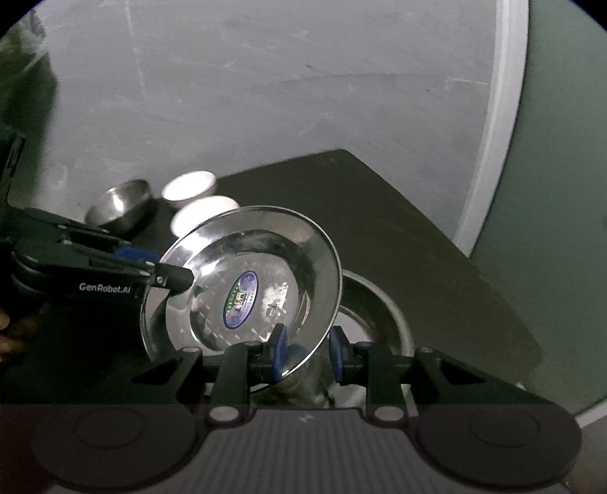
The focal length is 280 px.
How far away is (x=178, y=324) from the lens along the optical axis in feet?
0.58

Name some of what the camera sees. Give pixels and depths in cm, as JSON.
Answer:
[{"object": "plate", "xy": [265, 243], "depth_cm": 20.1}, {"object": "shallow steel bowl", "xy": [375, 315], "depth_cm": 22.1}]

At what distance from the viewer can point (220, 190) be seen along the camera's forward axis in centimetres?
39.4

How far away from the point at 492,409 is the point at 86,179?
57.0cm

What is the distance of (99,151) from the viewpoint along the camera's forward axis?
34.5 cm

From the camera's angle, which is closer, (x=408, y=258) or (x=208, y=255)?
(x=208, y=255)

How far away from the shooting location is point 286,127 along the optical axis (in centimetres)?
47.6

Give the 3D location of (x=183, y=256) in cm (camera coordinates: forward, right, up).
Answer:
(20.4, -9.8, 1.0)

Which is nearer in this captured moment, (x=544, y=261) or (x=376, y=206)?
(x=376, y=206)

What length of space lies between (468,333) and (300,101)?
455 millimetres

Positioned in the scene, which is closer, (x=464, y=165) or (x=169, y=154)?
(x=169, y=154)

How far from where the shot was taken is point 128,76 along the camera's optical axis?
288 millimetres

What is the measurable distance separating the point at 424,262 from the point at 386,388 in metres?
0.25

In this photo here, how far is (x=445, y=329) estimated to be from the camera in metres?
0.24

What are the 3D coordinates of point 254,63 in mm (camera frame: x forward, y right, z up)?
(365, -90, 334)

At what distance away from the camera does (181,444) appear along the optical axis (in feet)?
0.14

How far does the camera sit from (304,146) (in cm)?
51.7

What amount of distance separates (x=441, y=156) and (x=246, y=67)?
0.57 m
